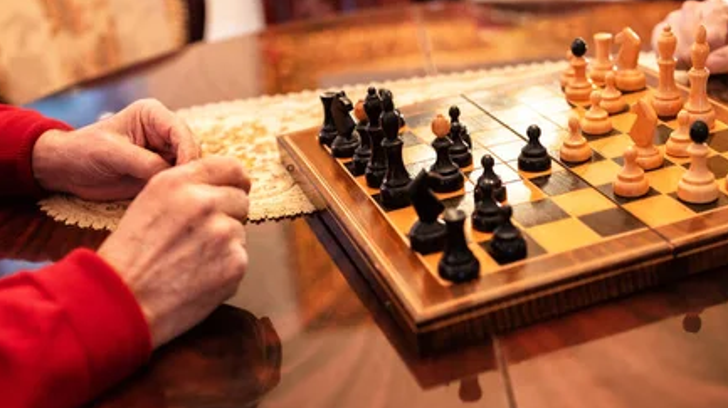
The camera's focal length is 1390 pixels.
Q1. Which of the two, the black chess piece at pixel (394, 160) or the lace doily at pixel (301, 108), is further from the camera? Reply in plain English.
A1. Looks like the lace doily.

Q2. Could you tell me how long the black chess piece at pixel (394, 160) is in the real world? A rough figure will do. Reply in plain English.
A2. Best guess, 92 mm.

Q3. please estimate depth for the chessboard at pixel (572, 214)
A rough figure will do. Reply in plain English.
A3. Roughly 1074 mm.

